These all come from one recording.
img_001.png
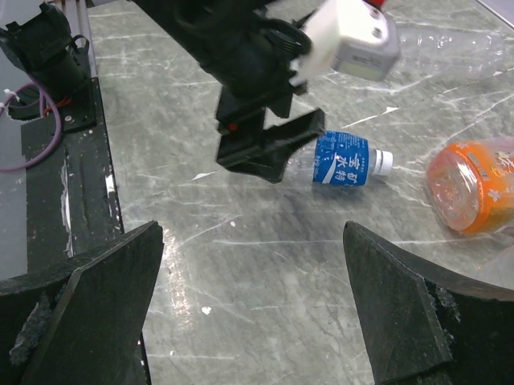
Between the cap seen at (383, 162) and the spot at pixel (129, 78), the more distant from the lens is the spot at pixel (129, 78).
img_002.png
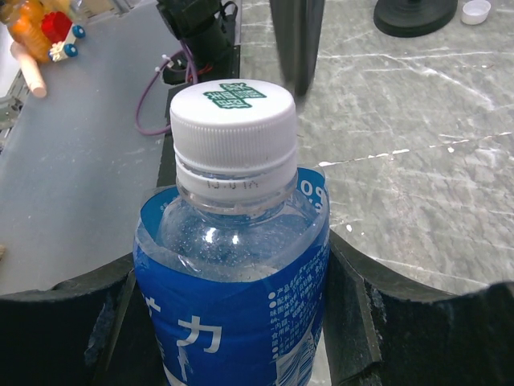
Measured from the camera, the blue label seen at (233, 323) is 7.5 cm away.
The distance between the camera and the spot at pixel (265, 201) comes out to 7.5 cm.
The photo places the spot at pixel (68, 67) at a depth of 69.4 cm.
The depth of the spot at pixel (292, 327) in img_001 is 33.7 cm.
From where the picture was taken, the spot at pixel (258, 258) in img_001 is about 37.6 cm away.
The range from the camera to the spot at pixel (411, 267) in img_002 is 30.3 cm.
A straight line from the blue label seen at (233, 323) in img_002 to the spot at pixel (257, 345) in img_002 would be 1.0 cm long.
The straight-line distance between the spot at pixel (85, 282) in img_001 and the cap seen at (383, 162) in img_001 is 36.3 cm.
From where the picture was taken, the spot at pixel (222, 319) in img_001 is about 34.5 cm away.
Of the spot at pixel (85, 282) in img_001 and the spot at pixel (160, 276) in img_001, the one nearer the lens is the spot at pixel (85, 282) in img_001.
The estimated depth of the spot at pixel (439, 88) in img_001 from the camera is 49.4 cm.
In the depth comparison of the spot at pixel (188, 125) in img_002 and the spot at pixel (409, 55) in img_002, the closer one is the spot at pixel (188, 125) in img_002.
